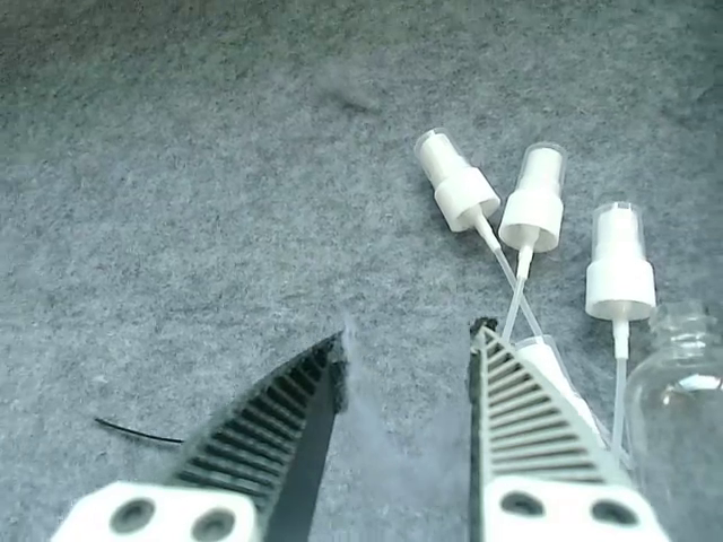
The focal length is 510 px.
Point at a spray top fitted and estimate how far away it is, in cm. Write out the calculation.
Position in the image: (531, 225)
Opposite edges: (506, 206), (562, 214)
Size in the image = sqrt((562 - 506)^2 + (214 - 206)^2) = 57 px
True size: about 2.1 cm
Depth = focal length * true size / size in the image = 510 * 2.1 / 57 = 18.8 cm
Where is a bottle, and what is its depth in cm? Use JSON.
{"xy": [673, 395], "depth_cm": 17.9}
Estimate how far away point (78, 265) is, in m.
0.266
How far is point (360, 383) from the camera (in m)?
0.208
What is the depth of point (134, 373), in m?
0.235
